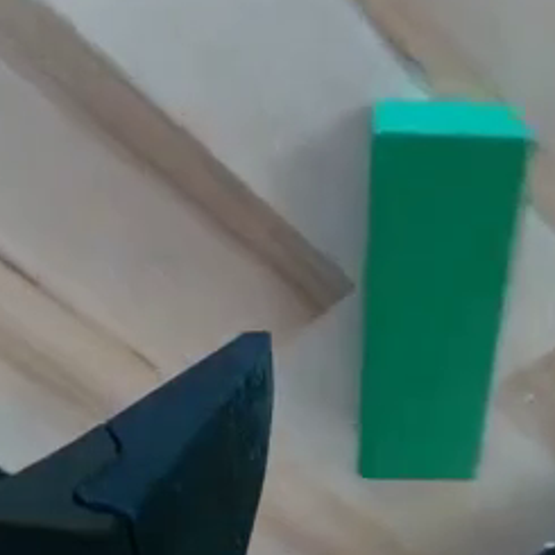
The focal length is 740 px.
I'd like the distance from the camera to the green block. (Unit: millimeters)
119
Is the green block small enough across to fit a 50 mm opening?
Yes.
